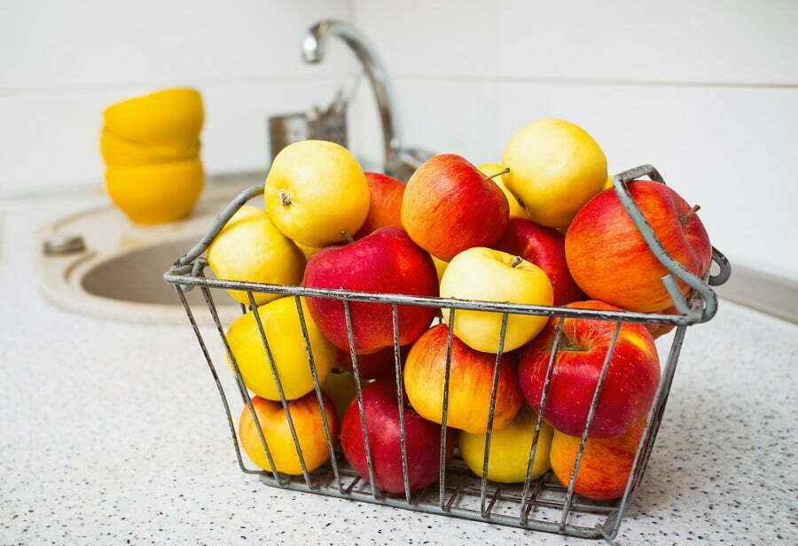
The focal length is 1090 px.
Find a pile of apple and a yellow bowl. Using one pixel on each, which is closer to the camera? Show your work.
Pile of apple: at (452, 261), depth ≈ 65.5 cm
Yellow bowl: at (159, 118), depth ≈ 123.6 cm
Comparison: 65.5 < 123.6
Answer: pile of apple
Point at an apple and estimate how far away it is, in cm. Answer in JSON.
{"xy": [626, 249], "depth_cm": 63.3}
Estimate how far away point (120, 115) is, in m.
1.228
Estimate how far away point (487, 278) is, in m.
0.636
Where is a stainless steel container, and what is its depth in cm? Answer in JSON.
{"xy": [307, 128], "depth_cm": 129.4}
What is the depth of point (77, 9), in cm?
144.3
